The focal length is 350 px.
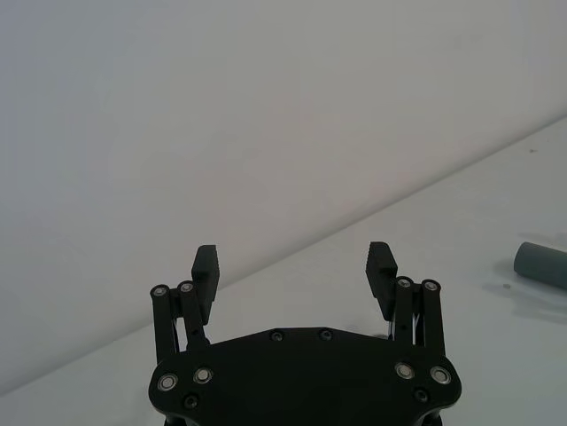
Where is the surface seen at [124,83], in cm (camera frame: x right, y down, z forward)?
(-12.2, -10.0, 26.6)

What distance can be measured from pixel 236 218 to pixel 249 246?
1.49 inches

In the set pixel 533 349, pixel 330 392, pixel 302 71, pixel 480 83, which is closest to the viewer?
pixel 330 392

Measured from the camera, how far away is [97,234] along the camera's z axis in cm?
30.1

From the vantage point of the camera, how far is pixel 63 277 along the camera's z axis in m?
0.301

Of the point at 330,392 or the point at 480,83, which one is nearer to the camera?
the point at 330,392

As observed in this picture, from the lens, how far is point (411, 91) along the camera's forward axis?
41.7 centimetres

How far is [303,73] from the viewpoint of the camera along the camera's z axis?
13.26 inches

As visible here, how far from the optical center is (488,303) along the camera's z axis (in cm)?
27.5

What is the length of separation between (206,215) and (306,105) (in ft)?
0.487

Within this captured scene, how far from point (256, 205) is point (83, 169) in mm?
163

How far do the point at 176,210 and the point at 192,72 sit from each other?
0.405 feet

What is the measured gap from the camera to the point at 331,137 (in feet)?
1.258

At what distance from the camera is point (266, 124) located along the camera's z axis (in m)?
0.338

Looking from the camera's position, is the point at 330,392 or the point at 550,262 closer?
the point at 330,392

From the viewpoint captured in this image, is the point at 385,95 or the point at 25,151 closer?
the point at 25,151

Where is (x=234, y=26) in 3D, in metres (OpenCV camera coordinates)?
(-0.040, -0.157, 0.289)

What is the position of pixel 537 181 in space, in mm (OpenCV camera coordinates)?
(314, -41, 425)

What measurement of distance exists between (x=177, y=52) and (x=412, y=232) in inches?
10.99

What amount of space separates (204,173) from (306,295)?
146 millimetres

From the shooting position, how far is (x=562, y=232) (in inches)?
13.34

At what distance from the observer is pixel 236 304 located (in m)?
0.312

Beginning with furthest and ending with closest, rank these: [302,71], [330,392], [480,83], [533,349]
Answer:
[480,83]
[302,71]
[533,349]
[330,392]
